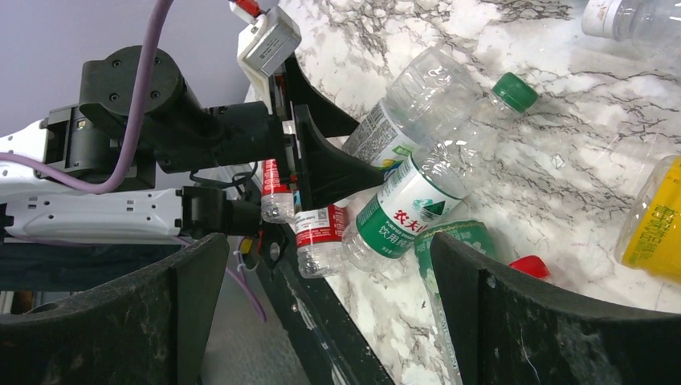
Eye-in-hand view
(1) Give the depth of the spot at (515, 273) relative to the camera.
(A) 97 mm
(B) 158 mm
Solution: A
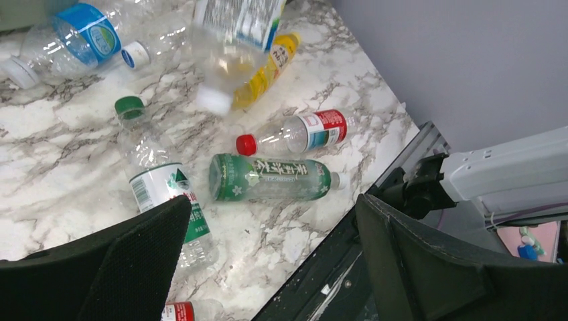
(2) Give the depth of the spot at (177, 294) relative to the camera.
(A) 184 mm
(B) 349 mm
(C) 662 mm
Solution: B
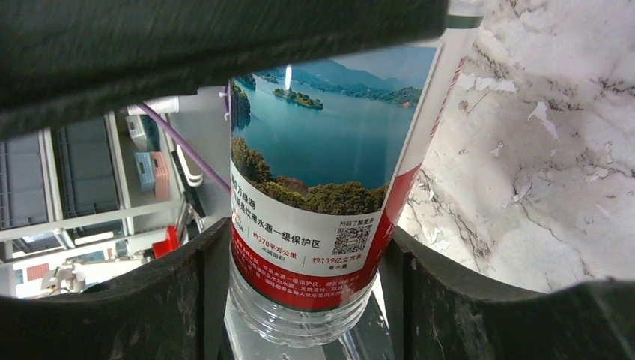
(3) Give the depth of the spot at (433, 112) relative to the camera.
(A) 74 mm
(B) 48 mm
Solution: A
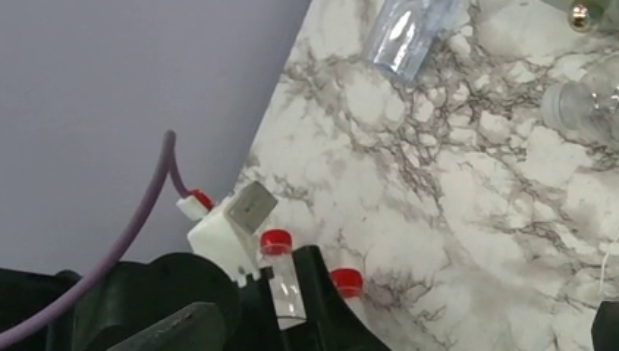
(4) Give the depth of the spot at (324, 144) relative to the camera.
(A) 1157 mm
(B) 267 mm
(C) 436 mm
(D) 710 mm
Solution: D
